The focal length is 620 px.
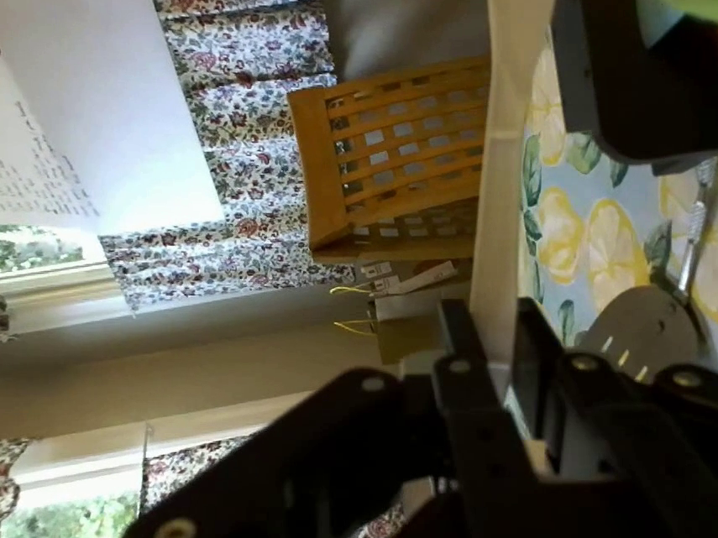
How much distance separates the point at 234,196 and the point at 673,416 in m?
1.509

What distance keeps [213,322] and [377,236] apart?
811mm

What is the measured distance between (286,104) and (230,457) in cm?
139.7

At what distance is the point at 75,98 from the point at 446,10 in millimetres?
837

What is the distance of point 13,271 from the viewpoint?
68.73 inches

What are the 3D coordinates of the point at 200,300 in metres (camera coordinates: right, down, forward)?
(-0.450, 0.091, 1.770)

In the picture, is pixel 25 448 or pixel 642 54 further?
pixel 25 448

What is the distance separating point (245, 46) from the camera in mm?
1338

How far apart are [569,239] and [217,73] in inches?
45.01

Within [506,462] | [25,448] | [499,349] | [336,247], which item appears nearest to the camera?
[506,462]

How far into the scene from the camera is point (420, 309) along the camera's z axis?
4.699 ft

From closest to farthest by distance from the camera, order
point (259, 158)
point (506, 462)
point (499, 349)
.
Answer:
point (506, 462) → point (499, 349) → point (259, 158)

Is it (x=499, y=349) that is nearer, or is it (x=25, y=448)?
(x=499, y=349)

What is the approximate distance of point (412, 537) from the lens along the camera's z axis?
86mm

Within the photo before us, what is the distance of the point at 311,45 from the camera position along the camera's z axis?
135.8 cm

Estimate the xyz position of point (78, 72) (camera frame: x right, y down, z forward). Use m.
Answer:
(-0.590, -0.415, 1.318)

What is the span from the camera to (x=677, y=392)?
0.115 meters

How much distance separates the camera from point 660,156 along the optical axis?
21.4 cm

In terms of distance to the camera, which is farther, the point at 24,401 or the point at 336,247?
the point at 24,401

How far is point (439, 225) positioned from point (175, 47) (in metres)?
0.678

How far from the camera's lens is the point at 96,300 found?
174.4 centimetres

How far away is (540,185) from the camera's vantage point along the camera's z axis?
430 millimetres

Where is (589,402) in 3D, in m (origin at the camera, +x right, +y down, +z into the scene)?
(0.042, 0.024, 0.110)
